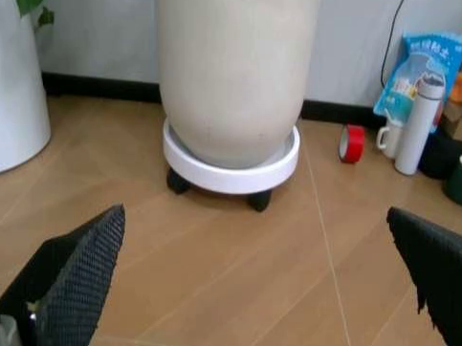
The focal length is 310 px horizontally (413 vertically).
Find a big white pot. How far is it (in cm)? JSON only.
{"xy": [236, 35], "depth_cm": 60.3}
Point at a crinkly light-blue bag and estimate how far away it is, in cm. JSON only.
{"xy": [435, 54], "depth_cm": 99.2}
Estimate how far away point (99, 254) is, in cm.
9.4
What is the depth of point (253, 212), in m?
0.83
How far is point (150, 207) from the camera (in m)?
0.82
